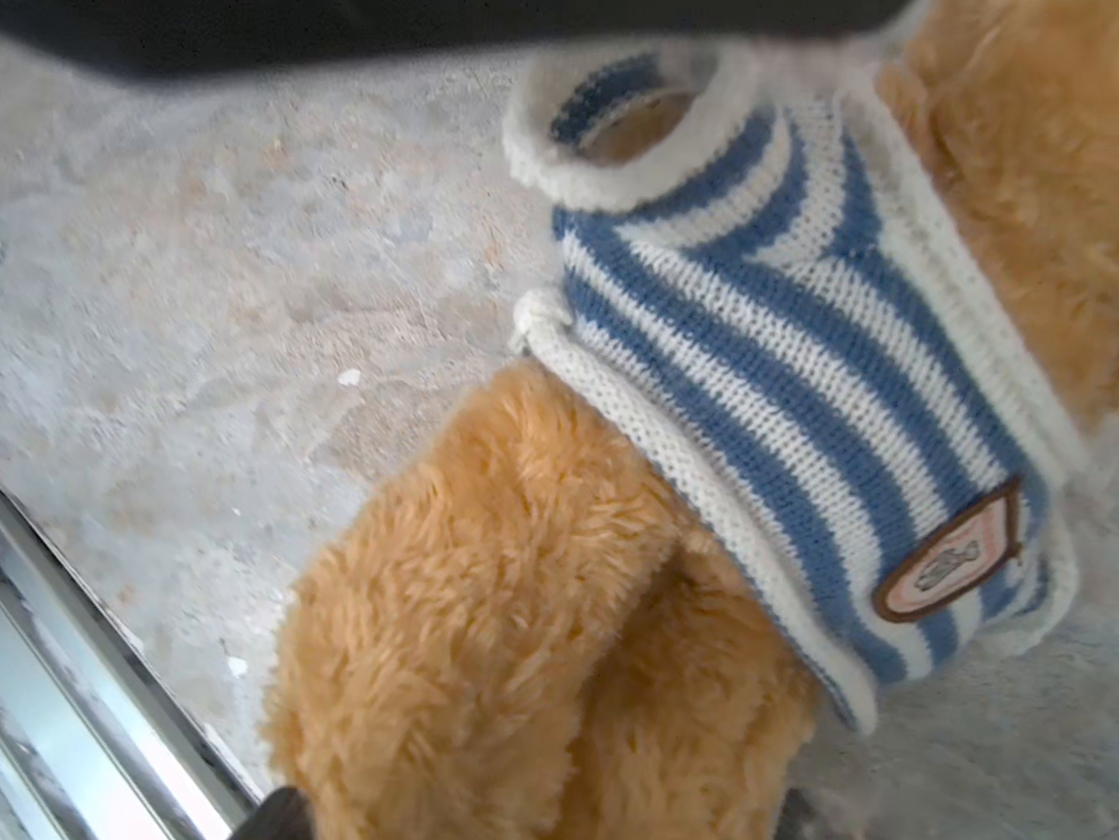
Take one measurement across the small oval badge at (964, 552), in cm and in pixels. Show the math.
Actual size ~ 3.5 cm
Edge pixels: (881, 617), (1020, 510)
Size in the image = sqrt((1020 - 881)**2 + (617 - 510)**2) = 175 px
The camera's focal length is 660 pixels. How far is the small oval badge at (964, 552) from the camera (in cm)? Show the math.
Depth = focal length * actual size / size in the image = 660 * 3.5 / 175 = 13.2 cm
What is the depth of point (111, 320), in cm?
29.5
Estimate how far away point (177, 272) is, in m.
0.294
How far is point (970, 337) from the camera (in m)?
0.121
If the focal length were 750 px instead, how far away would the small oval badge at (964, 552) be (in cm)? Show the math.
Depth = focal length * actual size / size in the image = 750 * 3.5 / 175 = 15.0 cm
